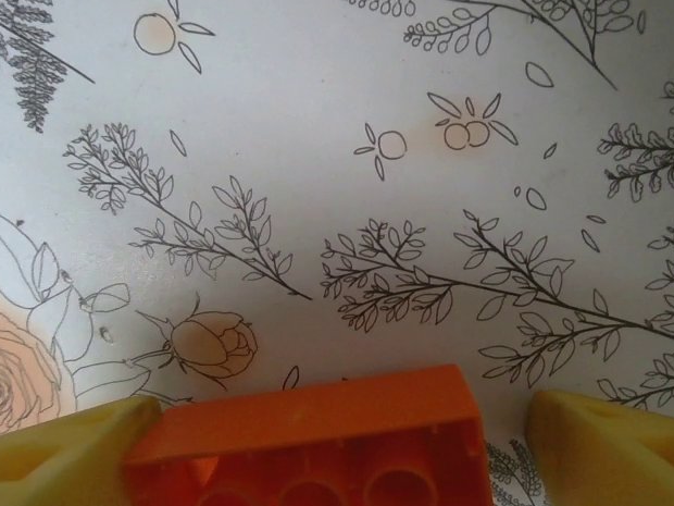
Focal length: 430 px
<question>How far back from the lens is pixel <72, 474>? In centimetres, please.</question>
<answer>Roughly 6.4 centimetres.</answer>
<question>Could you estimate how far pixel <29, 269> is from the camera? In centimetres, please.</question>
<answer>Roughly 9.5 centimetres.</answer>
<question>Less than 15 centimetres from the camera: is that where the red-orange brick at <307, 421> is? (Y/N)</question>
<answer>Y.</answer>
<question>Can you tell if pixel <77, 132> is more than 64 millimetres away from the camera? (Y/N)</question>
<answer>Y.</answer>
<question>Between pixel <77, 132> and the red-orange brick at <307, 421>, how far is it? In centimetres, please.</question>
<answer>Roughly 7.5 centimetres.</answer>
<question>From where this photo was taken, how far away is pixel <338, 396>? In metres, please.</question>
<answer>Roughly 0.086 metres.</answer>
